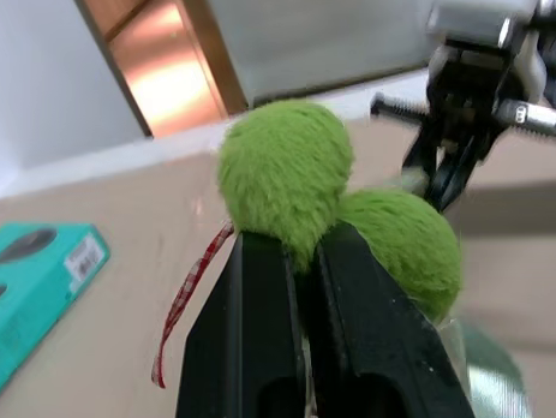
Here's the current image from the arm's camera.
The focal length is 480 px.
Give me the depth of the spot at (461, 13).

22.3 cm.

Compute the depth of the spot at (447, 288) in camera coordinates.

10.6 cm.

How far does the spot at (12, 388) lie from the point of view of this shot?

39.3 cm.

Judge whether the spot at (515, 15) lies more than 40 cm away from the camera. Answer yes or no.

No.

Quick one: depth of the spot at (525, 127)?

25.4 cm.

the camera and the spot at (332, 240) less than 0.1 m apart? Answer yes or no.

Yes.

